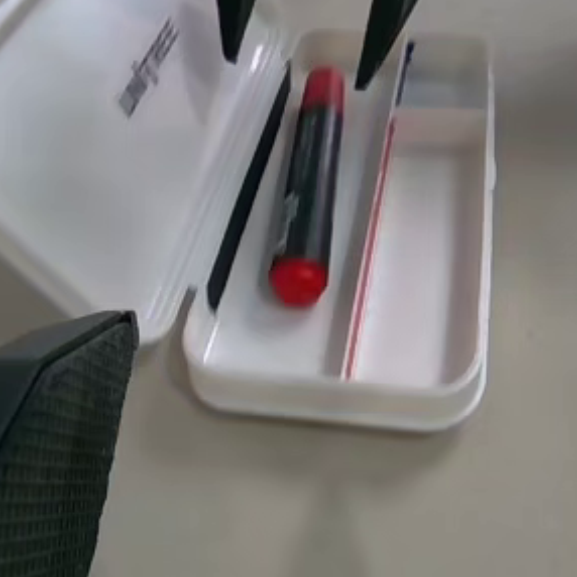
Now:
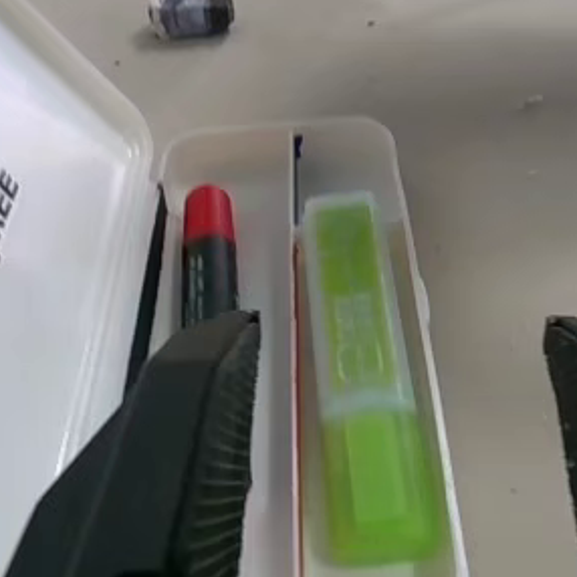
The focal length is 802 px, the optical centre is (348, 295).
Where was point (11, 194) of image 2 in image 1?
[172, 38]
